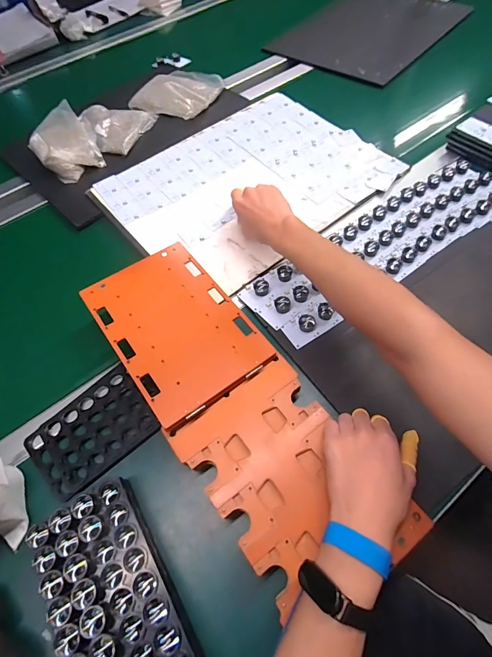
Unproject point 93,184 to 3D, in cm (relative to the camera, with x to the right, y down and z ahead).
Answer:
(-29.2, -27.6, 67.4)

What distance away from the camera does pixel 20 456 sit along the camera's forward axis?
1.435ft

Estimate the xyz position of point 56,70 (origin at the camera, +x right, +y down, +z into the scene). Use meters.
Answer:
(-0.550, -0.749, 1.024)

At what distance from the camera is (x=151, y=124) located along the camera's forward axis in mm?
759

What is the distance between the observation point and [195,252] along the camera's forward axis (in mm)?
581

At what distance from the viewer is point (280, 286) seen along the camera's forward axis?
0.534 metres

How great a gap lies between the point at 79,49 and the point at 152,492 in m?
1.250

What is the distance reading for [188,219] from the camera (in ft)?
2.031

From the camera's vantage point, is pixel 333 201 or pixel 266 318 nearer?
pixel 266 318

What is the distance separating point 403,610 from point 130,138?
0.910 meters

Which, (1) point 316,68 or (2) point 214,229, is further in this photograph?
(1) point 316,68

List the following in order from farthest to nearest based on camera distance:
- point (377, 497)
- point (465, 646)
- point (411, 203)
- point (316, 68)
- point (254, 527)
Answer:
point (316, 68) → point (411, 203) → point (465, 646) → point (254, 527) → point (377, 497)

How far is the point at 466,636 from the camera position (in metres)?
0.427

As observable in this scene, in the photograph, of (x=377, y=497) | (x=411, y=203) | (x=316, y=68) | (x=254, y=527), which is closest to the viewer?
(x=377, y=497)

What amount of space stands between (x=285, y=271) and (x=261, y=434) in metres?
0.248

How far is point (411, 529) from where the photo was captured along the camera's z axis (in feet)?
1.128

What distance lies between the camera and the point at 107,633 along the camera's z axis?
311 mm

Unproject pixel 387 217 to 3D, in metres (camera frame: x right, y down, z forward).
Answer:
(0.235, -0.185, 0.587)

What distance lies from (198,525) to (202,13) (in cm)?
143.5

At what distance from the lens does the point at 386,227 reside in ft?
1.869

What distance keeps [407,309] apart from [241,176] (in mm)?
458

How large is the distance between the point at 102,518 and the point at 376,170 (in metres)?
0.683

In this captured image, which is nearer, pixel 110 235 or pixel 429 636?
pixel 429 636
